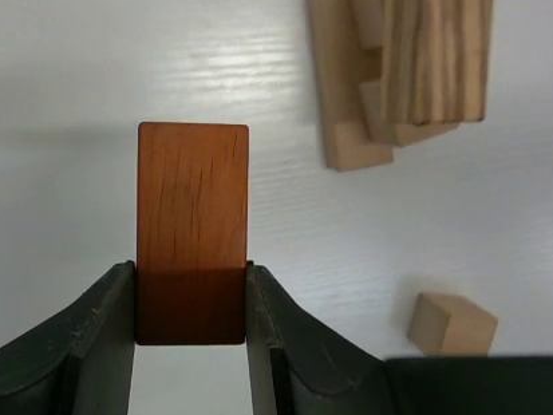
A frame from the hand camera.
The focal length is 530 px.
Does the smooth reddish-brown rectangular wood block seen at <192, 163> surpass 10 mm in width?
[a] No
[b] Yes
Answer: b
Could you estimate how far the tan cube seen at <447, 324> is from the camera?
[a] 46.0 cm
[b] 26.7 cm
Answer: b
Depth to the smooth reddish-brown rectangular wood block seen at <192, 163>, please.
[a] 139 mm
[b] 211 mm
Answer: a
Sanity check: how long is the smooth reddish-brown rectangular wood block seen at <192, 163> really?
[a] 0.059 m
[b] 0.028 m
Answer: a
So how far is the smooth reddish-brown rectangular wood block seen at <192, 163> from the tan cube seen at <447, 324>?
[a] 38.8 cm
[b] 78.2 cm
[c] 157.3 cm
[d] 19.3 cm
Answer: d
